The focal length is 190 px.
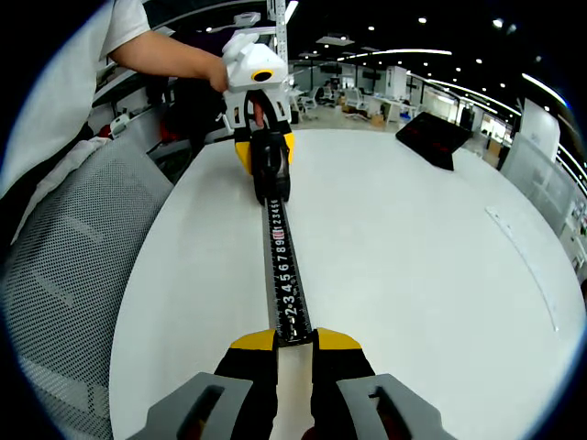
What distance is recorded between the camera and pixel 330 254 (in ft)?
0.616

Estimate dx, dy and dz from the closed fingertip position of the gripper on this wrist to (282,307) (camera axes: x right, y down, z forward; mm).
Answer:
(-14, -11, 2)

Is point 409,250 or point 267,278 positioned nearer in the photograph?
point 267,278

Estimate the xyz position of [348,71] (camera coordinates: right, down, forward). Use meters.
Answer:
(1.508, -4.635, 3.964)

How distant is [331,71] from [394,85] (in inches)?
71.42

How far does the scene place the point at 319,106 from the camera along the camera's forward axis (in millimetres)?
4139

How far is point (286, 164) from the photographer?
224 mm

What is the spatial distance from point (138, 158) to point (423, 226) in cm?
47.1

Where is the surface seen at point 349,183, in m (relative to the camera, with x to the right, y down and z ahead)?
(0.083, -0.077, 0.286)

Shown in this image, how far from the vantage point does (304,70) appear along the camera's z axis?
3.989 metres

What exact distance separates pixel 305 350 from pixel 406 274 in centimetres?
12.1

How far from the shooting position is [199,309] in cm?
14.3

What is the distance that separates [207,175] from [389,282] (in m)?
0.338

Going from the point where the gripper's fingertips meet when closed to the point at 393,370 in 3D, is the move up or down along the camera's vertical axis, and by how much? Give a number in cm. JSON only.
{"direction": "down", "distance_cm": 4.0}

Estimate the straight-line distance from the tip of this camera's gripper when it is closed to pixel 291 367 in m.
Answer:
0.035

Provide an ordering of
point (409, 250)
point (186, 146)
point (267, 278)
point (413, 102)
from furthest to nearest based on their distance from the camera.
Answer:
point (413, 102) → point (186, 146) → point (409, 250) → point (267, 278)

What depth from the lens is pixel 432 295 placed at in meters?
0.147

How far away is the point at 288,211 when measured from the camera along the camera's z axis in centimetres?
23.7

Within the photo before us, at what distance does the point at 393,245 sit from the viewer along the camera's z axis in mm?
194

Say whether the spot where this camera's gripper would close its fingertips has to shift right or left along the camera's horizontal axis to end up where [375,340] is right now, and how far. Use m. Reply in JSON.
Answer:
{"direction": "right", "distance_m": 0.057}

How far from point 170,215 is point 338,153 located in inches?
13.43

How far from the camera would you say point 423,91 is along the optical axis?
342.7 cm

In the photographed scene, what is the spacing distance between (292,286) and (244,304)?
44 millimetres

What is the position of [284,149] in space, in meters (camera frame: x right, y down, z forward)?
(-0.014, -0.102, 0.220)

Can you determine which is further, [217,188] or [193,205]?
[217,188]

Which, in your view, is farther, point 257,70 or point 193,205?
point 193,205

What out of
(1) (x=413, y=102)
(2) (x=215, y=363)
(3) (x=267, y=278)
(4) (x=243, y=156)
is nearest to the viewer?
(2) (x=215, y=363)
